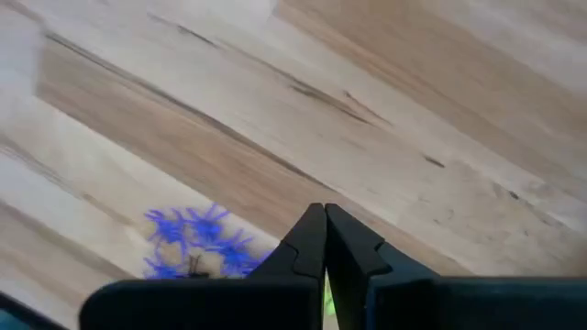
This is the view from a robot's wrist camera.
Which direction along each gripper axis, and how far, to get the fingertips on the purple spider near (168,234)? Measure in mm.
left by 90; down by 47; forward by 57
